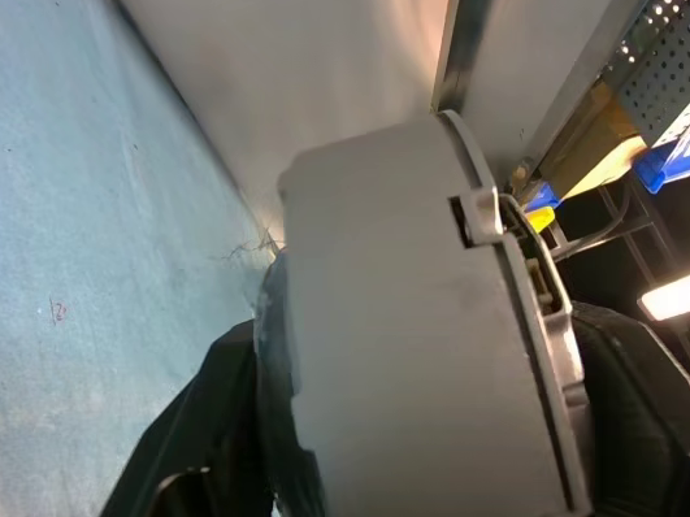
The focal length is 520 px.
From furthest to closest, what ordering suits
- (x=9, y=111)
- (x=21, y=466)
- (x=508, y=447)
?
1. (x=9, y=111)
2. (x=21, y=466)
3. (x=508, y=447)

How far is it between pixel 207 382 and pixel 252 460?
13mm

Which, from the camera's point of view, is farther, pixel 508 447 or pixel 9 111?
pixel 9 111

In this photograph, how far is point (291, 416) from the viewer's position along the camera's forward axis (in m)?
0.072

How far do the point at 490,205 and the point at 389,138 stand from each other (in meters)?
0.020

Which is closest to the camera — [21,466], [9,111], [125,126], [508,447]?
[508,447]

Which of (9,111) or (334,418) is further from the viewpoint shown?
(9,111)

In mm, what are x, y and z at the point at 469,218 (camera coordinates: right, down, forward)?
(17, -5, 69)

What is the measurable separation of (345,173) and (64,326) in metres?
0.223

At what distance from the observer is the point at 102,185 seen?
34.7cm

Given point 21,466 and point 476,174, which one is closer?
point 476,174

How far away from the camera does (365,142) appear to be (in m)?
0.081

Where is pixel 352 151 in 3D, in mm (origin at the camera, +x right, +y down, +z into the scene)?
(1, -17, 80)

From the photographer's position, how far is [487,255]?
67mm

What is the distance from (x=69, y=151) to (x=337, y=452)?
316 mm

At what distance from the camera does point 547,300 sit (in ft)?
0.228

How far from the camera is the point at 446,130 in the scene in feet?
0.261

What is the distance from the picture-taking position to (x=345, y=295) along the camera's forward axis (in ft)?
0.221

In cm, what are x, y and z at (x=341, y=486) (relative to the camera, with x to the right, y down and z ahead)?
(0.0, 2.8, 6.2)

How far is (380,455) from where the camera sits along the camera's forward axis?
2.45 inches

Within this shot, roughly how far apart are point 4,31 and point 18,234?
13.2 centimetres

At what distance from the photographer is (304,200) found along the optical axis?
0.247 feet
